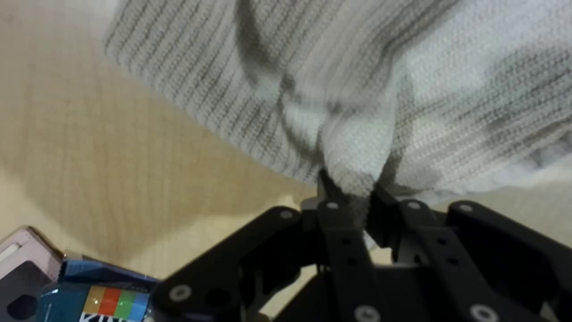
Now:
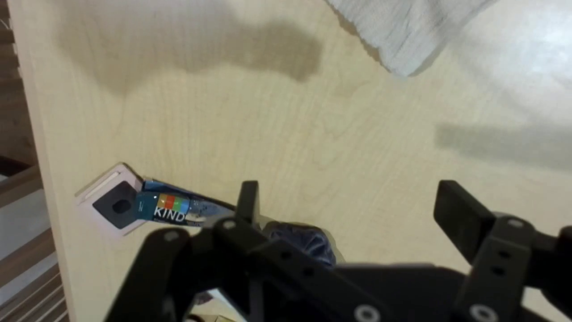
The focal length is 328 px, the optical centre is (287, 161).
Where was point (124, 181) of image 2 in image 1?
[28, 262]
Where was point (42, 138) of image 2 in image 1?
out of view
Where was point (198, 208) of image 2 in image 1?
hidden
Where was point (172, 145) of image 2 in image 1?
[119, 192]
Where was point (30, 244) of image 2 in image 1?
out of view
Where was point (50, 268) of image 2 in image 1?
out of view
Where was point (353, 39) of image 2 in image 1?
out of view
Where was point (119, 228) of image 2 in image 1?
out of view
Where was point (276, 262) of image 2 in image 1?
on the gripper
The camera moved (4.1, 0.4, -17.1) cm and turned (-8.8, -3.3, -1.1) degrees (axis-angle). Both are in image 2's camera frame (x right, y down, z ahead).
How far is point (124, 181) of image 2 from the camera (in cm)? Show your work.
Same point in image 1: (28, 262)
Lens distortion: small
Without the rotation = (28, 262) rotated by (8.8, 3.3, 1.1) degrees = (64, 202)
Shift in x = 64 - 124 = -60 px
Pixels from centre = 64 - 287 = -223 px
Depth = (focal length * move right - pixels from centre * move ahead) / shift = (328 * 4.1 - (-223) * (-17.1)) / (-60) = (1344.8 - 3813.3) / (-60) = -2468.5 / (-60) = 41.1 cm
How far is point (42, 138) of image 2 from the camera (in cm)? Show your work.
Same point in image 1: out of view, so can't triangulate
Estimated depth ~ 42.2 cm
